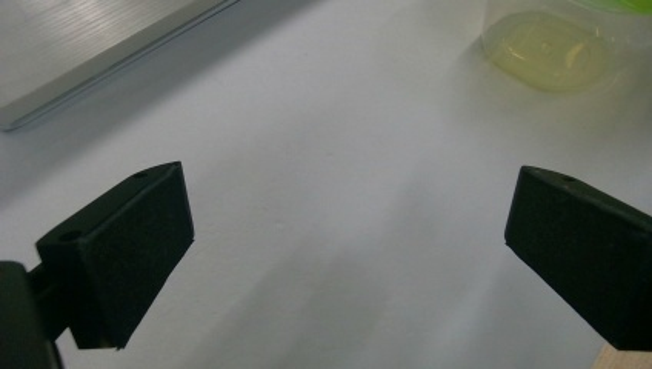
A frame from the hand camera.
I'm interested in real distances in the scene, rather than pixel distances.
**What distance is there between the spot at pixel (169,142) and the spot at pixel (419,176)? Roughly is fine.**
128 mm

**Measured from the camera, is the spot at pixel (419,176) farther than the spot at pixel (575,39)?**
No

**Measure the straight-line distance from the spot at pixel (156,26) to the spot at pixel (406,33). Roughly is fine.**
155 mm

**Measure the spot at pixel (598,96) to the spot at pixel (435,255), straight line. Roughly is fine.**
137 mm

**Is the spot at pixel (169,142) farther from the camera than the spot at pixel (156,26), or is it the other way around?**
The spot at pixel (156,26)

